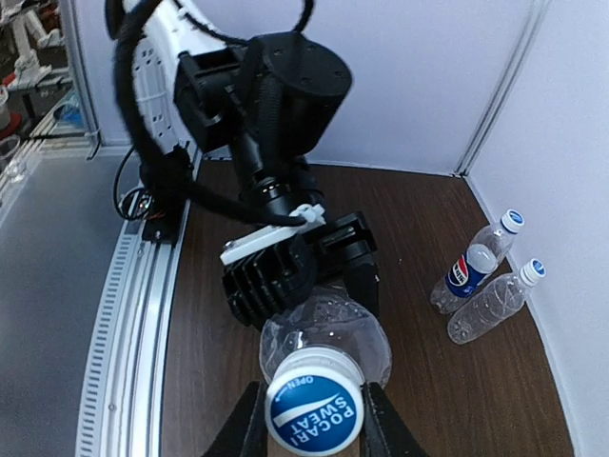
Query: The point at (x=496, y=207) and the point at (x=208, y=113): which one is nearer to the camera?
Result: the point at (x=208, y=113)
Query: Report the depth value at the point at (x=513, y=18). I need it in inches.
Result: about 20.9 in
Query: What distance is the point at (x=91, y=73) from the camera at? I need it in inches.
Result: about 21.8 in
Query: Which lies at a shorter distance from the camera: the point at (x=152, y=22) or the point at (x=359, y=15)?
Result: the point at (x=152, y=22)
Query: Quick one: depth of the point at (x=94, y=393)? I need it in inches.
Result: about 13.9 in
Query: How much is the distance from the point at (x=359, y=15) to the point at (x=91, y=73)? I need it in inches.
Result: about 23.3 in
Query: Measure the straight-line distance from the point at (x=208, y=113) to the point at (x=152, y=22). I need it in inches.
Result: about 6.2 in
